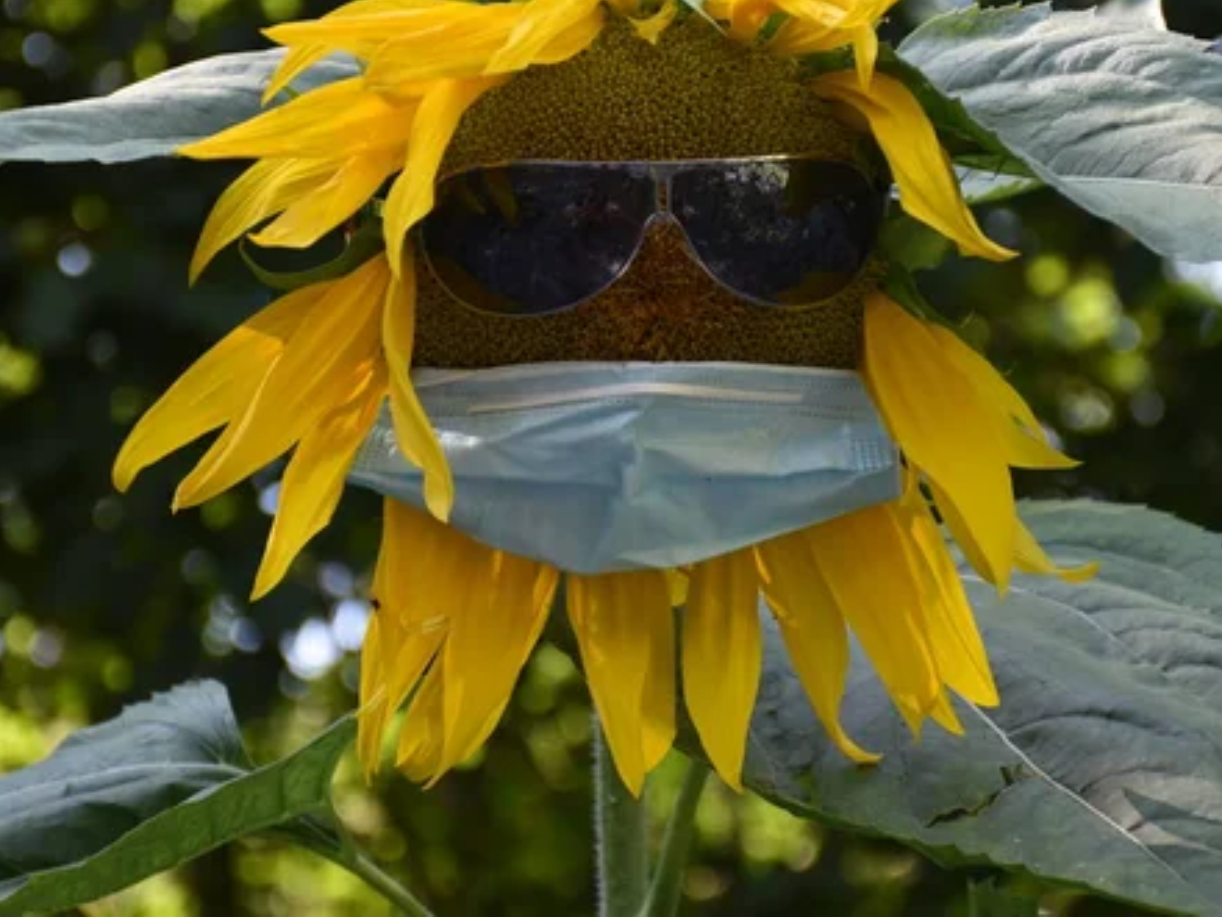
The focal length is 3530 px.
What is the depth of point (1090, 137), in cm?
108.3
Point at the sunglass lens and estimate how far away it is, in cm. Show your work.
Pixel: (534, 234)
Edge pixels: (426, 251), (651, 212)
Size in the image = sqrt((651 - 426)^2 + (251 - 212)^2) = 228 px
True size ≈ 7.2 cm
Distance from the camera = focal length * true size / size in the image = 3530 * 7.2 / 228 = 111.5 cm
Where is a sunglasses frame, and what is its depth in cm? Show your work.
Pixel: (676, 220)
Edge pixels: (420, 237), (887, 204)
Size in the image = sqrt((887 - 420)^2 + (237 - 204)^2) = 468 px
True size ≈ 14.7 cm
Distance from the camera = focal length * true size / size in the image = 3530 * 14.7 / 468 = 110.9 cm
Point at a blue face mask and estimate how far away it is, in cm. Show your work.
Pixel: (640, 457)
Edge pixels: (356, 462), (895, 451)
Size in the image = sqrt((895 - 356)^2 + (462 - 451)^2) = 539 px
True size ≈ 16.6 cm
Distance from the camera = focal length * true size / size in the image = 3530 * 16.6 / 539 = 108.7 cm
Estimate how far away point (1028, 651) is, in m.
1.215
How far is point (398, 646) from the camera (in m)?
1.135
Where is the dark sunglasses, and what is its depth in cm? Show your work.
Pixel: (617, 212)
Edge pixels: (423, 234), (879, 218)
Size in the image = sqrt((879 - 423)^2 + (234 - 218)^2) = 456 px
True size ≈ 14.3 cm
Distance from the camera = focal length * true size / size in the image = 3530 * 14.3 / 456 = 110.7 cm
